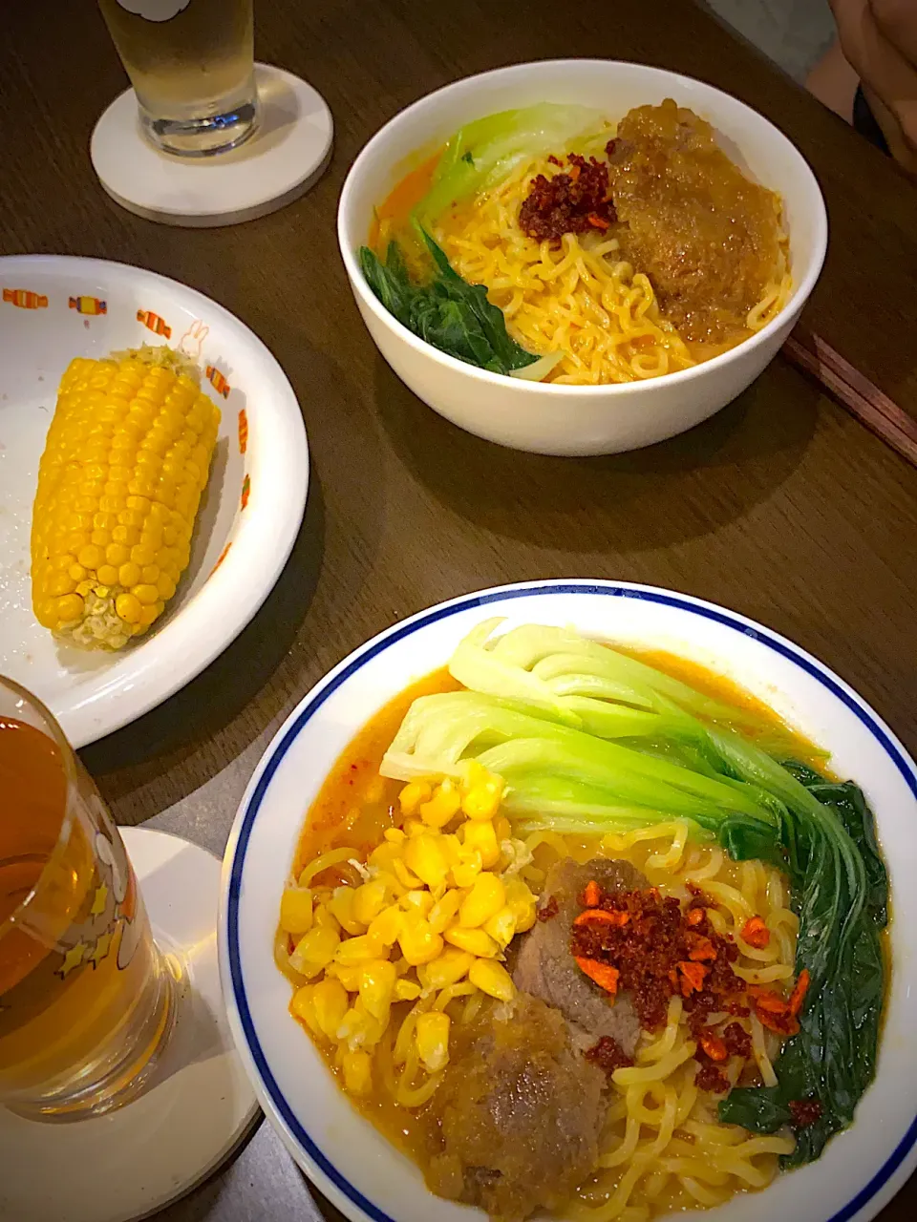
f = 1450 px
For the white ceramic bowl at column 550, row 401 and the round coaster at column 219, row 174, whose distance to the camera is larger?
the round coaster
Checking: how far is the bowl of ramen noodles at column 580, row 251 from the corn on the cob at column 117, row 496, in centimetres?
20.2 centimetres
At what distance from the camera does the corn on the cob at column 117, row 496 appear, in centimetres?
48.6 centimetres
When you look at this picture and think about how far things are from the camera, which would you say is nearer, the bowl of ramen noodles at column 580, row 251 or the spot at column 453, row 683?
the spot at column 453, row 683
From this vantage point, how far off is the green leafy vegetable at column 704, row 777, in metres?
0.451 metres
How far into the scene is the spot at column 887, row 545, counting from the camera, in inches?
20.3 inches
